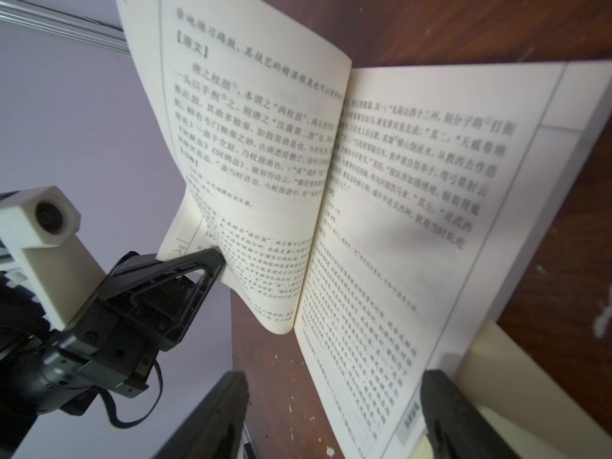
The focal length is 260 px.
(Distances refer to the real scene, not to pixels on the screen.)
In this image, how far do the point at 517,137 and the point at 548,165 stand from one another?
1.2 cm

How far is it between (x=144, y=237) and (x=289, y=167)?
0.573 meters

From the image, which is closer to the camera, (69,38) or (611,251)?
(611,251)

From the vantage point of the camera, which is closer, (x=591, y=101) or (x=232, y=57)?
(x=591, y=101)

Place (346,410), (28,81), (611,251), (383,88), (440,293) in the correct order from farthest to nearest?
(28,81), (346,410), (383,88), (440,293), (611,251)

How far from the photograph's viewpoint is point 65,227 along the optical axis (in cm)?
19.3

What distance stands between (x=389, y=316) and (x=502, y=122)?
87mm

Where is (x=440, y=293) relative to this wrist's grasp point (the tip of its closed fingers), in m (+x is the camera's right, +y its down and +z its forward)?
(0.047, -0.027, 0.004)

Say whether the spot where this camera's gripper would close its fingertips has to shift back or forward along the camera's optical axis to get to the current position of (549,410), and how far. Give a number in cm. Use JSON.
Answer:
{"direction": "back", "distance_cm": 2.6}

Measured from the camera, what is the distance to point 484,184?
83 mm

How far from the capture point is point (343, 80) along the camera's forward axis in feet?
0.421

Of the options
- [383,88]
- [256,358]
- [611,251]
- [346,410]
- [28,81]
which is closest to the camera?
[611,251]

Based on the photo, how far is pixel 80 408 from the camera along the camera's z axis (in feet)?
0.811

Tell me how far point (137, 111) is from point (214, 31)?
0.624 meters

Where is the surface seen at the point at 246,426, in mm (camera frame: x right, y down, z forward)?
(-99, 309, 437)

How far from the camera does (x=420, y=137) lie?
104 millimetres

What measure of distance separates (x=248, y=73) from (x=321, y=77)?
33 mm

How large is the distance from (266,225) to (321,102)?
0.230ft

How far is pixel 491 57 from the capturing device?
0.082 metres

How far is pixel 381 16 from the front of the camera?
0.427 ft

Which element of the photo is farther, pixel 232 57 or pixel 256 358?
pixel 256 358

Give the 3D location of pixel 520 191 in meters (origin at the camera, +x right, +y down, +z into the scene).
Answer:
(0.066, -0.011, 0.075)

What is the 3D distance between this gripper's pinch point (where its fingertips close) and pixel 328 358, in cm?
9.2

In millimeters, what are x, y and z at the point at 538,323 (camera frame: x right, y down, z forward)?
(69, 26, 71)

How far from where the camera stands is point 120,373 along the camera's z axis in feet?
0.643

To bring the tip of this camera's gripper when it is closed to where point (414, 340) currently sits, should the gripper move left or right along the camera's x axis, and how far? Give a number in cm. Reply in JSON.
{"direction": "right", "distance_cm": 4.2}

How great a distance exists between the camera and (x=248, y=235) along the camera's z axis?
0.519 ft
